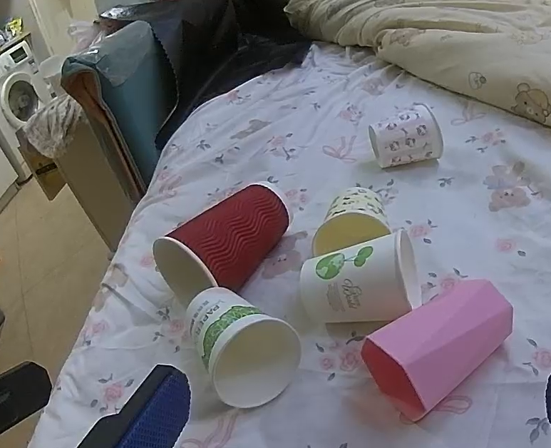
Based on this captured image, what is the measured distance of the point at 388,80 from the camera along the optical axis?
68.1 centimetres

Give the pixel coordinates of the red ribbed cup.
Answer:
(225, 237)

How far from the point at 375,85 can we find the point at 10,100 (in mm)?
2657

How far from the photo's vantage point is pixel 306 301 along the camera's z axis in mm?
325

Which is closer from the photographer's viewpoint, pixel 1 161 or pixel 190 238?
pixel 190 238

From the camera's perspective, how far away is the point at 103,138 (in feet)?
2.077

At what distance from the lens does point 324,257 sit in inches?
13.03

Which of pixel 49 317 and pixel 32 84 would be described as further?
pixel 32 84

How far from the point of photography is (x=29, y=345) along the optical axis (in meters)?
1.229

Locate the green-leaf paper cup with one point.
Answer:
[243, 344]

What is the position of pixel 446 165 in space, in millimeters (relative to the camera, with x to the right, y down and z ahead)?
(193, -69, 471)

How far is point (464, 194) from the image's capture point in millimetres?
424

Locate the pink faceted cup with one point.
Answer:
(437, 346)

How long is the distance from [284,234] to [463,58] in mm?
357

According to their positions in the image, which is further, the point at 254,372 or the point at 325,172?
the point at 325,172

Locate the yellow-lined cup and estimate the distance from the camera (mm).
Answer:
(351, 223), 341 mm

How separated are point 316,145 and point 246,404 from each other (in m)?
0.360

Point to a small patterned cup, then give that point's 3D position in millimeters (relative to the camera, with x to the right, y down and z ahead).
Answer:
(407, 134), at (142, -100, 461)

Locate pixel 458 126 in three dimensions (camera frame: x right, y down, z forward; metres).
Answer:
(0.231, -0.128, 0.520)

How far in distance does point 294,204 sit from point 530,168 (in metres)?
0.260

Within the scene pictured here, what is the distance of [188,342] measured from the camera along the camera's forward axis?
0.377 metres

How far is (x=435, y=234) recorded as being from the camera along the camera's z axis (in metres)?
0.389
